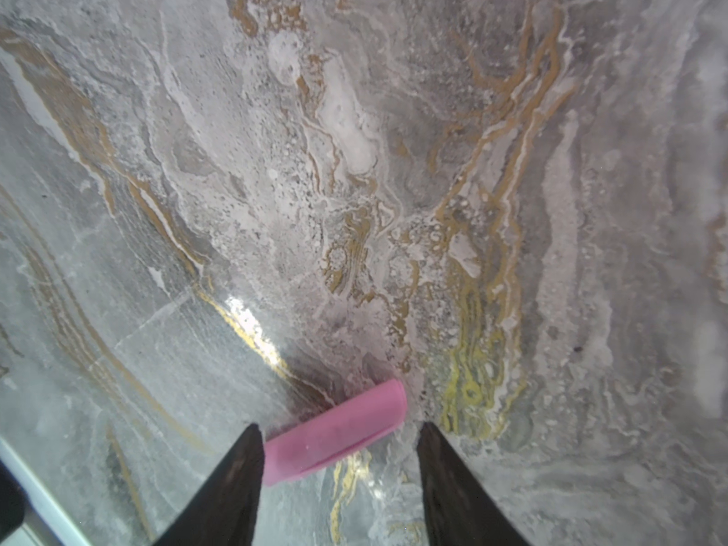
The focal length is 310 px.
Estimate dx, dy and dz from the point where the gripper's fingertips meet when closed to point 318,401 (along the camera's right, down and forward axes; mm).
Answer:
(-10, -3, 21)

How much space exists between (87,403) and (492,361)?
15.8cm

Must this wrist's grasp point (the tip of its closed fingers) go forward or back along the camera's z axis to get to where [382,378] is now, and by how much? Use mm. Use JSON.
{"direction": "forward", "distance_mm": 22}

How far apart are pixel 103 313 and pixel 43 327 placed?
25mm

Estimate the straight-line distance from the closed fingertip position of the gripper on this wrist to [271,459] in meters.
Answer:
0.03

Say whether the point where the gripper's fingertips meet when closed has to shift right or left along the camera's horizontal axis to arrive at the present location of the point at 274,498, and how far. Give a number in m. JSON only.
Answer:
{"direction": "left", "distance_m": 0.027}

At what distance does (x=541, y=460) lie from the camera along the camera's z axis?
0.404 feet

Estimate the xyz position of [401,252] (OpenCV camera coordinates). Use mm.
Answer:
(13, -7, 114)

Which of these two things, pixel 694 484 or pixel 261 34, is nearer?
pixel 261 34

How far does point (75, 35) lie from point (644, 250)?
8.58 inches

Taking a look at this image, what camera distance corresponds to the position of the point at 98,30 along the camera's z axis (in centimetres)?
10.1

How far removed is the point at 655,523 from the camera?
128 millimetres

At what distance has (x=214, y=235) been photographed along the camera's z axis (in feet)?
0.36

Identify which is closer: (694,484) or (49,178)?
(49,178)

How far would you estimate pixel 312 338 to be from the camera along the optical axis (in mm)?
115

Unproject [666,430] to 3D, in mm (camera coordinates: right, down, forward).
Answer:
(110, 54, 125)

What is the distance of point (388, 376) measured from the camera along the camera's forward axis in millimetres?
117

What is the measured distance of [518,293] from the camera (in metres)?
0.12

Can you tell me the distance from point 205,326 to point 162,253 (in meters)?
0.03

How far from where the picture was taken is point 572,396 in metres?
0.12

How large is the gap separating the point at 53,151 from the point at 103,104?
0.03m

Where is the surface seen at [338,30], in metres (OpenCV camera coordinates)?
(-0.009, -0.080, 0.106)

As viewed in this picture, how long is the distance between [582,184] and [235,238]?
0.13 m

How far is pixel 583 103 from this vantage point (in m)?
0.11
